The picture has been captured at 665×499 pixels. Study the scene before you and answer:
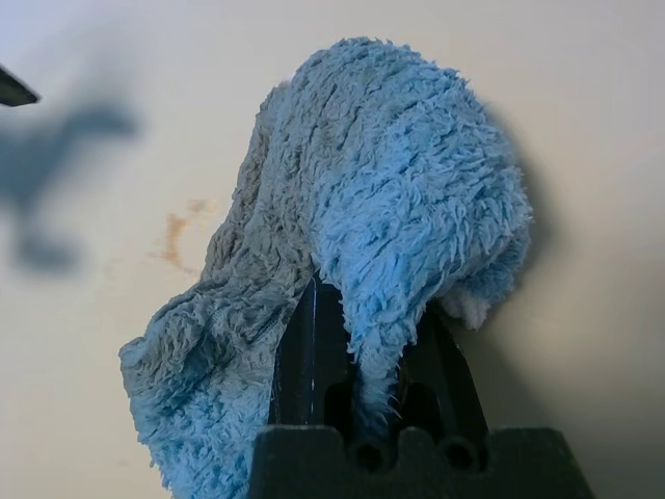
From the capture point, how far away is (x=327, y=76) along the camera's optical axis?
0.118 metres

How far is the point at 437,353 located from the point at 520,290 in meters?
0.049

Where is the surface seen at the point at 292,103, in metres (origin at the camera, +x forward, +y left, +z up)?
(0.127, 0.011, 0.045)

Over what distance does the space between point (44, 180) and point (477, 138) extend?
0.875 ft

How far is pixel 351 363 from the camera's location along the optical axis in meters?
0.081

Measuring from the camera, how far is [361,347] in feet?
0.266

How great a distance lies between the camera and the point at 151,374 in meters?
0.113

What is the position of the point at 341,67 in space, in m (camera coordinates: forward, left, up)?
(0.116, -0.004, 0.052)

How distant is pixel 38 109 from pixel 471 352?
0.998 feet

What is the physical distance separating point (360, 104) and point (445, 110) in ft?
0.075

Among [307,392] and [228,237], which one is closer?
[307,392]

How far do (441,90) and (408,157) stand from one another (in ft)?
0.072

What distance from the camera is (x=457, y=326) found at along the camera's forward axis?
0.125 metres

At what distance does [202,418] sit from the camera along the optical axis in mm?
111

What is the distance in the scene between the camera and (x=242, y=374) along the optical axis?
114 mm

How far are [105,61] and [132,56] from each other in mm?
22

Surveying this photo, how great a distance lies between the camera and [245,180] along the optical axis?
0.486ft

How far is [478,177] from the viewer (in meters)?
0.090

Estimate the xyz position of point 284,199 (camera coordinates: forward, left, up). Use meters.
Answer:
(0.124, 0.013, 0.015)
